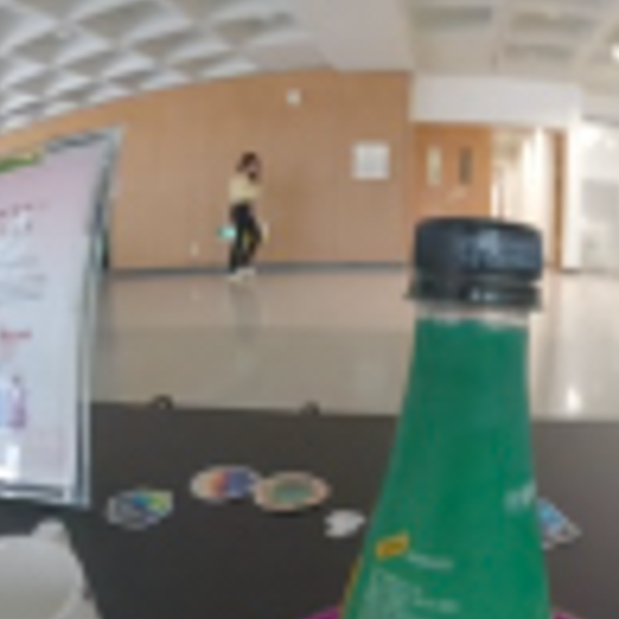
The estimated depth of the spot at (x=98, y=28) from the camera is 5.173 m.
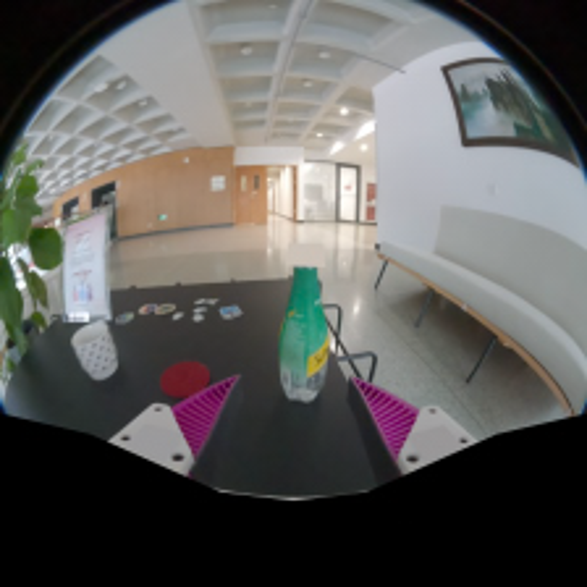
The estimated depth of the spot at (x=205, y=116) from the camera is 3.476 m.
